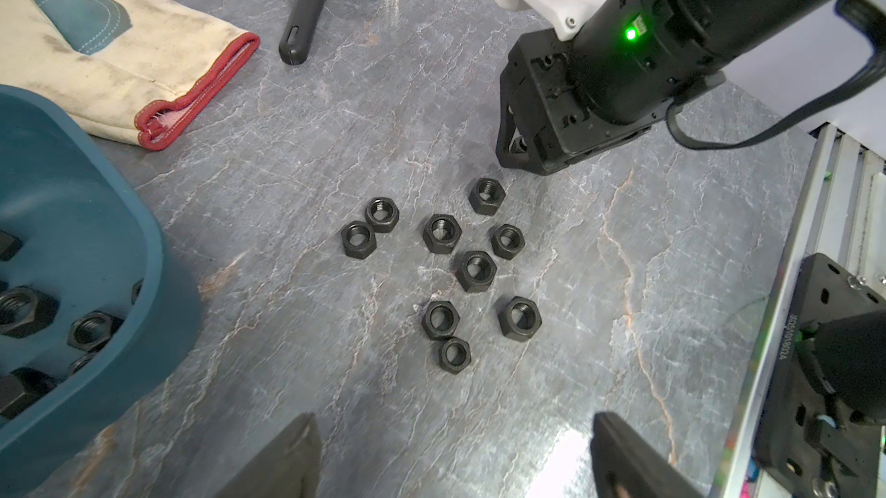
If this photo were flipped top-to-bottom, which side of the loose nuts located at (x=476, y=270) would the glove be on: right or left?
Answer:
left
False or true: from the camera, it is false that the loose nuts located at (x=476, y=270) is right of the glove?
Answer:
false
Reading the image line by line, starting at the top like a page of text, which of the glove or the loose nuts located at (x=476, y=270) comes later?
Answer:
the loose nuts
